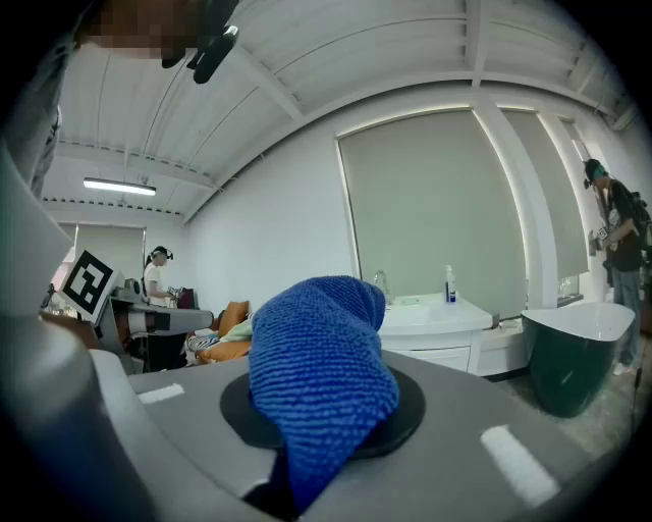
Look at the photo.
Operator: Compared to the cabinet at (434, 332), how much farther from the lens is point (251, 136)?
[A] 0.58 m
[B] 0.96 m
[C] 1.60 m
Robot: [B]
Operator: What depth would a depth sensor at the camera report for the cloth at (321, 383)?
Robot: 0.04 m
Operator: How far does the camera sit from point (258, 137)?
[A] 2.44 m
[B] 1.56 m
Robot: [B]
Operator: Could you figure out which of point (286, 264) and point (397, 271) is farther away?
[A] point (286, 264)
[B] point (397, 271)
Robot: [A]
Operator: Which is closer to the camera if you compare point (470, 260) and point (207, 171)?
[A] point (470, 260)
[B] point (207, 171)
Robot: [A]
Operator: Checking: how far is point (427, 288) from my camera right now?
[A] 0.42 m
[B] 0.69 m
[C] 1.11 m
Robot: [C]
